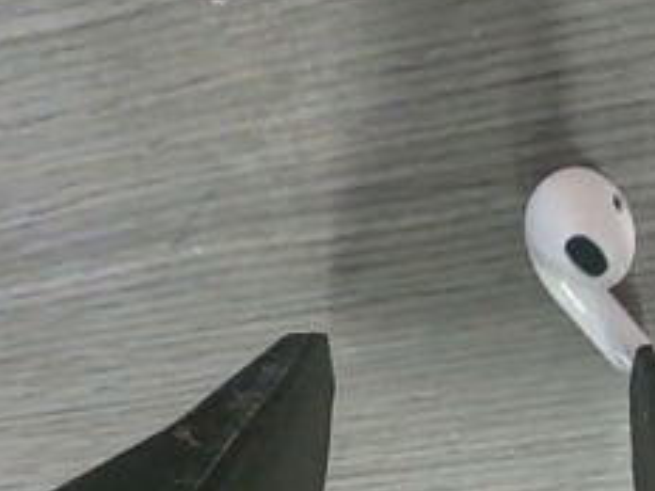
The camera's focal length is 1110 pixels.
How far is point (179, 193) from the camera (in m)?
0.150
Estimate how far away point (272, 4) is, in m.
0.137
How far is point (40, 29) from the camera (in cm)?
14.0
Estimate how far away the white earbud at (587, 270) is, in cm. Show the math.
True size ≈ 1.2 cm
Edges: (541, 276), (631, 265)
Apparent size = √((631 − 541)² + (276 − 265)²) = 91 px
Depth = focal length × true size ÷ apparent size = 1110 × 1.2 ÷ 91 = 14.6 cm
